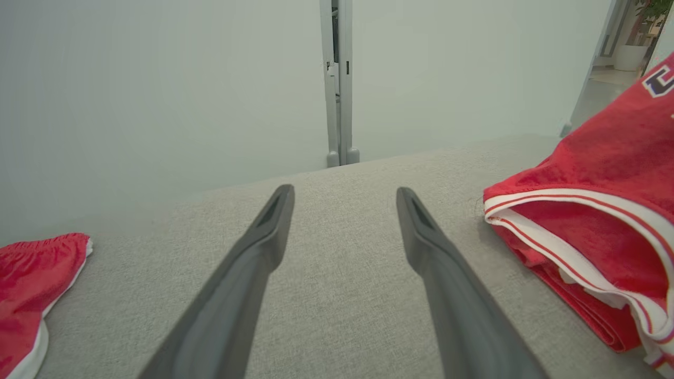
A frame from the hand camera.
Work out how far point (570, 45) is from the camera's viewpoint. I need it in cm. approximately 88.7 cm
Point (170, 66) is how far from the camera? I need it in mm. approximately 587 mm
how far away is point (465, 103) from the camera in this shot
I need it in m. approximately 0.884 m
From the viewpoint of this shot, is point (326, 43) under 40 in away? yes
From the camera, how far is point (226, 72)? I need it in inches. approximately 24.9 in
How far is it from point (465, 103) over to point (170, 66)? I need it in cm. approximately 88.6 cm
